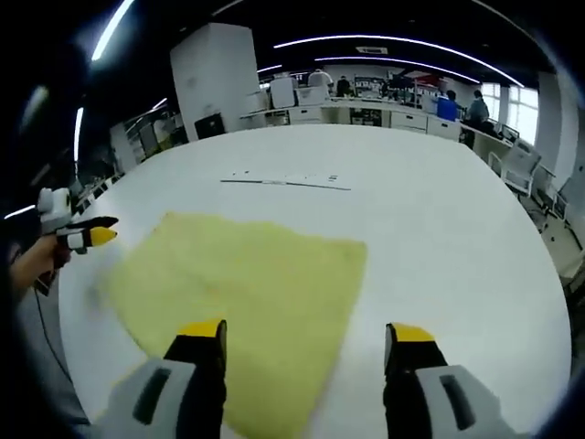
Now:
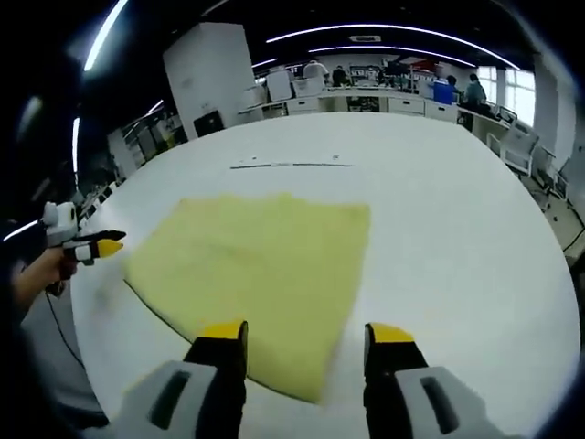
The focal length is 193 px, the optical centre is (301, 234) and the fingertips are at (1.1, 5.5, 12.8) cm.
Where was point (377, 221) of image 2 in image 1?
[373, 254]
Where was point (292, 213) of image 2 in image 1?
[278, 246]
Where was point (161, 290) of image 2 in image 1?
[139, 314]
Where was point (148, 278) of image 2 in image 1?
[129, 297]
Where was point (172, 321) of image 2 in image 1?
[148, 350]
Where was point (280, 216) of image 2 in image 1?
[265, 248]
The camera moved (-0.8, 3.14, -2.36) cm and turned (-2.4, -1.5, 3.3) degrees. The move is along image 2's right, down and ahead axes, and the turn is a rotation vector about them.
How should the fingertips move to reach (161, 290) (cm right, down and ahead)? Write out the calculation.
In image 1: (139, 314)
Lens distortion: too large to triangulate
Estimated depth ~ 19.4 cm
Right of the camera ~ -18.1 cm
Down from the camera ~ 7.2 cm
From the fingertips = (right, down, depth) - fingertips = (-18.1, 7.2, 19.4) - (1.1, 5.5, 12.8) = (-19.2, 1.7, 6.6) cm
Is that point where the fingertips would close? no
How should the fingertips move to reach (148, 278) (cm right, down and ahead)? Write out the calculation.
In image 1: (129, 297)
Lens distortion: too large to triangulate
Estimated depth ~ 21.3 cm
Right of the camera ~ -22.5 cm
Down from the camera ~ 6.5 cm
From the fingertips = (right, down, depth) - fingertips = (-22.5, 6.5, 21.3) - (1.1, 5.5, 12.8) = (-23.6, 1.0, 8.5) cm
Is that point where the fingertips would close? no
